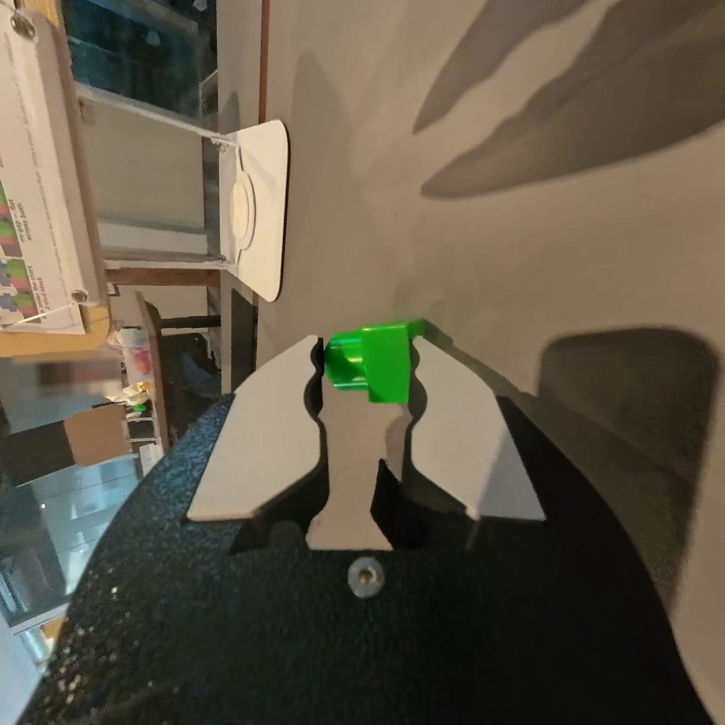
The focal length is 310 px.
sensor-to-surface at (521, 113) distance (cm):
12.4
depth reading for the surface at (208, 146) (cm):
290.7
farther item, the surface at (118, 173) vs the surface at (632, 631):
surface at (118, 173)
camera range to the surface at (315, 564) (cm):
5.1
